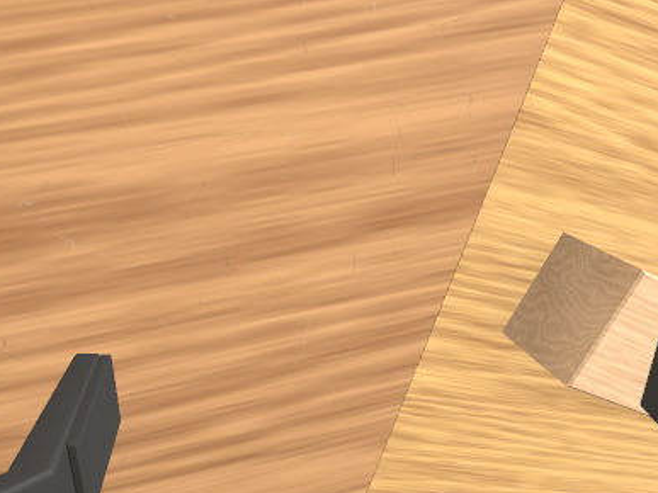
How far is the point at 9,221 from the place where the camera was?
0.489ft

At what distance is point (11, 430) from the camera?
17.1cm

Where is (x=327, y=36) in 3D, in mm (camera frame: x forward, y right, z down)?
(159, -1, -58)

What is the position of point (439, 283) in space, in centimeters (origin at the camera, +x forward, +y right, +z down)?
(20.0, 3.6, 1.2)

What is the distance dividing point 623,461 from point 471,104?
0.17 m

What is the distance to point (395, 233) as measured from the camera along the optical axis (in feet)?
0.62

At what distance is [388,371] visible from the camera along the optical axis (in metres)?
0.21

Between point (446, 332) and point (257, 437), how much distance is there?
7.4cm

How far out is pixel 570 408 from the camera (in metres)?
0.24

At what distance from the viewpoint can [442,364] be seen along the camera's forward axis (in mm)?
212

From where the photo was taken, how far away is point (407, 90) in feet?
0.56

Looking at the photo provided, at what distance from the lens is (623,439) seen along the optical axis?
25.4 cm

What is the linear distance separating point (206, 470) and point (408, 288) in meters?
0.09
